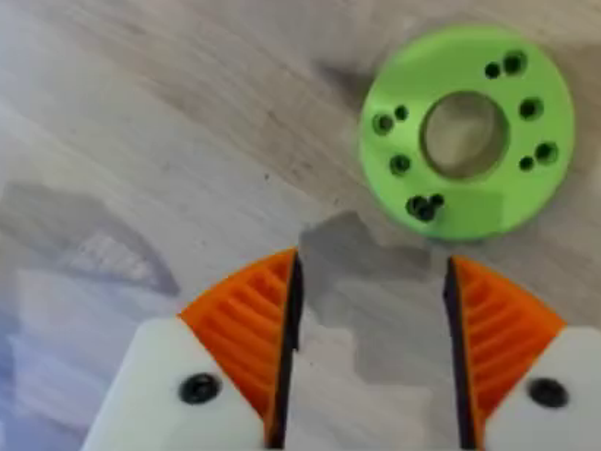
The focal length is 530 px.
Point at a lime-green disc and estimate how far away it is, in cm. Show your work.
Pixel: (475, 60)
Opposite edges: (467, 25), (467, 239)
Size in the image = 239 - 25 = 214 px
Actual size ~ 8.9 cm
Depth = focal length * actual size / size in the image = 530 * 8.9 / 214 = 22.0 cm
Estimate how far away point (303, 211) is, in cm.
26.4
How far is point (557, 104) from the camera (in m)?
0.22
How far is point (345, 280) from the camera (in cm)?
26.9
